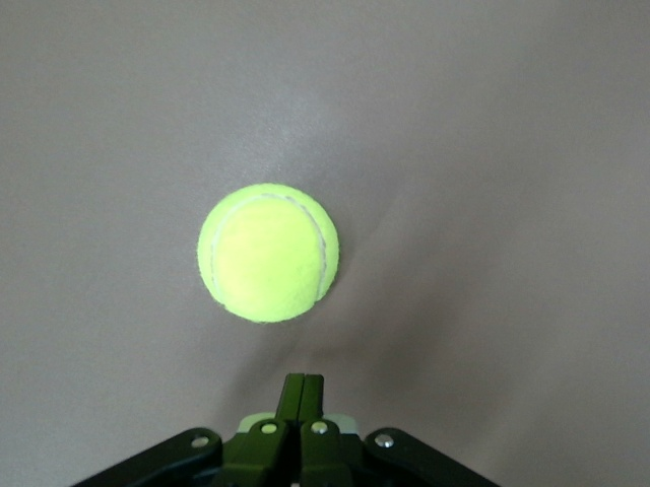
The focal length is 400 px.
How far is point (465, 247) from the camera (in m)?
0.226
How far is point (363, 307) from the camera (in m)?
0.225
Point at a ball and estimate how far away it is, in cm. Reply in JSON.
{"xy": [269, 252], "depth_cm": 16.9}
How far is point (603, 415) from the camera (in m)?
0.235
